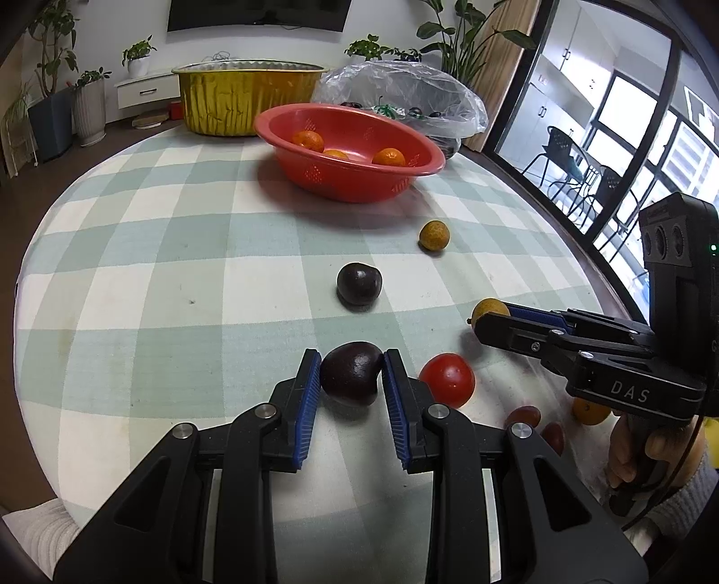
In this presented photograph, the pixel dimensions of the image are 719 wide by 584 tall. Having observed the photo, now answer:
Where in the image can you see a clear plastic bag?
[405, 97]

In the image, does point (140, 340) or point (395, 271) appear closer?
point (140, 340)

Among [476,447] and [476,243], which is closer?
[476,447]

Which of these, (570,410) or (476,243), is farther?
(476,243)

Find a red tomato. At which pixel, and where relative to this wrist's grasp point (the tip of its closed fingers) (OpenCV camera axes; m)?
[446,378], offset (0.048, 0.011, -0.002)

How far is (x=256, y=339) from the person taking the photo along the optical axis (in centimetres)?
14.6

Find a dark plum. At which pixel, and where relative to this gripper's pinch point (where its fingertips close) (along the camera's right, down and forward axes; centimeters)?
[351,374], offset (0.1, 0.1, -2.1)

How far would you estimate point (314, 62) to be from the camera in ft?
5.466

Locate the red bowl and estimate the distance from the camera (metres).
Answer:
(419,168), 0.212 metres

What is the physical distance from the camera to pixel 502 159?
2260 millimetres

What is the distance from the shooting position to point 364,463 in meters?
0.115

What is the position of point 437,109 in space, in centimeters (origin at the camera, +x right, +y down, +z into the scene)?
(16.0, -33.1, 41.8)

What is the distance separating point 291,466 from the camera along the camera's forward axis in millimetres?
66

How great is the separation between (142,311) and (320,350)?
11.4 cm

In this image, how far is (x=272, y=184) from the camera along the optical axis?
9.83 inches

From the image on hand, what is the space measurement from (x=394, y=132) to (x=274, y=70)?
0.556 feet

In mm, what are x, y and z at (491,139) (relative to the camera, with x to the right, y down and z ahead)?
(1438, -1520, 2267)

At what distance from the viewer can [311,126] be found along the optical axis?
0.994ft

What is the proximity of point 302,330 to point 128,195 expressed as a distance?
0.229 meters

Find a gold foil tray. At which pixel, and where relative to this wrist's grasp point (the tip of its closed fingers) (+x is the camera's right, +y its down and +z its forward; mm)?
(234, 101), offset (-145, -268, 136)

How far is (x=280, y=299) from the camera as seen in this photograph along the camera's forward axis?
167mm

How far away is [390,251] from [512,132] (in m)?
3.013
